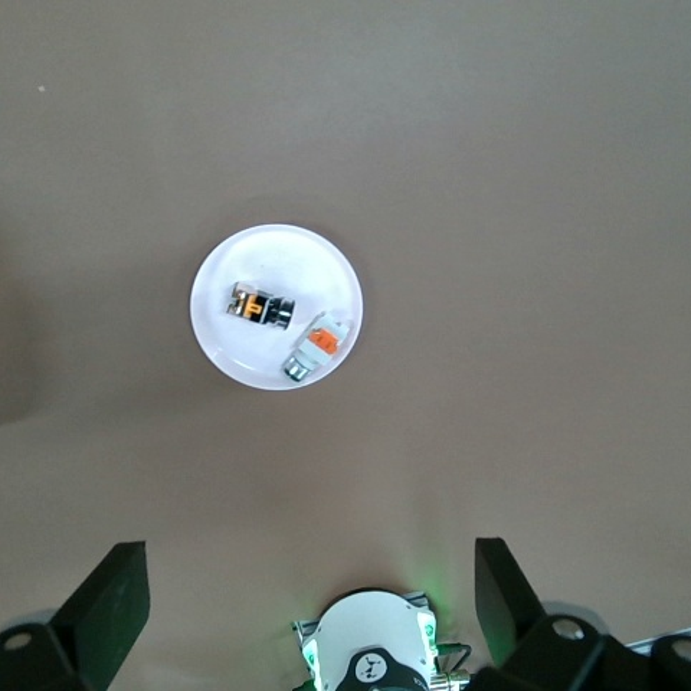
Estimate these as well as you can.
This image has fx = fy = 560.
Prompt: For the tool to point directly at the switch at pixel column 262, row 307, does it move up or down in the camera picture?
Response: up

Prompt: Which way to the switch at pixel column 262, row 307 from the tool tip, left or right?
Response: left

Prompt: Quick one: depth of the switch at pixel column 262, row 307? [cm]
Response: 58.1 centimetres

